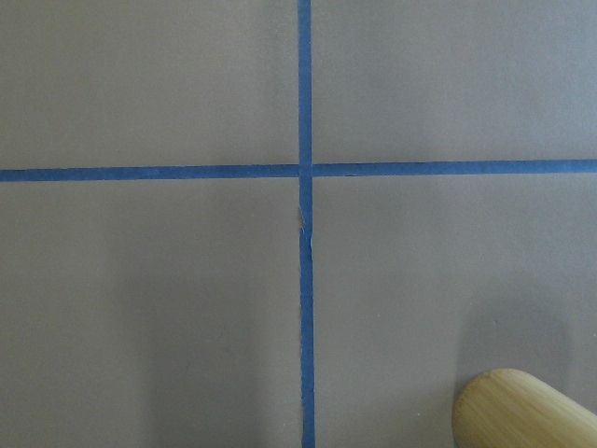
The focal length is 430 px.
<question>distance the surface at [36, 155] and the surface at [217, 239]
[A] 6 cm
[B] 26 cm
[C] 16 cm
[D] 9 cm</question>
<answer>[C] 16 cm</answer>
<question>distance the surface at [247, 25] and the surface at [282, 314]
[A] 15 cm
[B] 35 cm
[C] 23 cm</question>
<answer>[C] 23 cm</answer>
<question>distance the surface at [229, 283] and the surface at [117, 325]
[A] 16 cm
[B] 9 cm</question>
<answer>[B] 9 cm</answer>
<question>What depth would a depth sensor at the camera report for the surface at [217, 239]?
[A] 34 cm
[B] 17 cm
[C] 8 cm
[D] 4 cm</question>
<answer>[A] 34 cm</answer>
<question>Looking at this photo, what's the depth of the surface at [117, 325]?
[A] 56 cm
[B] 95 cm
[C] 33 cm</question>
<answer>[C] 33 cm</answer>
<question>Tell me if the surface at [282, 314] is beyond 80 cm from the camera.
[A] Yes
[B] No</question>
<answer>[B] No</answer>
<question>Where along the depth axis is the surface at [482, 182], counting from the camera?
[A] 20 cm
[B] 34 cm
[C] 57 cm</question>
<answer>[B] 34 cm</answer>
